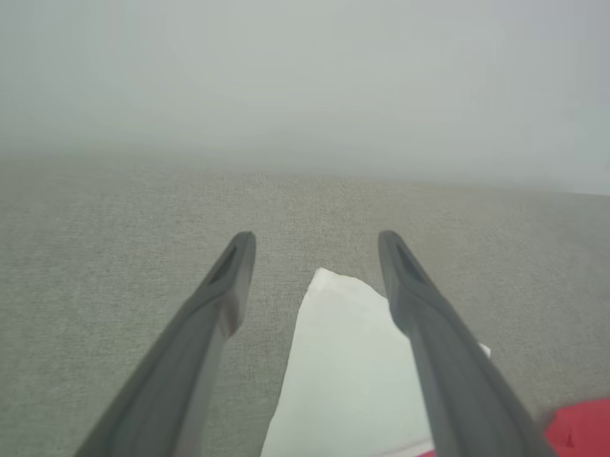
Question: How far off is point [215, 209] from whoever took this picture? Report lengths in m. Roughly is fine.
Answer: I'd say 0.29 m.

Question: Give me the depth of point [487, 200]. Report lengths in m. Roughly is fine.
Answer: Approximately 0.37 m.

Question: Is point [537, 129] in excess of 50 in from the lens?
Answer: no

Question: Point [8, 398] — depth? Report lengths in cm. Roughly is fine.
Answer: About 17 cm.

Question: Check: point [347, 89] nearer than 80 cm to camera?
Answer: yes

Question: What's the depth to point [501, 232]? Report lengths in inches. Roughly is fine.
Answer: Close to 13 in.

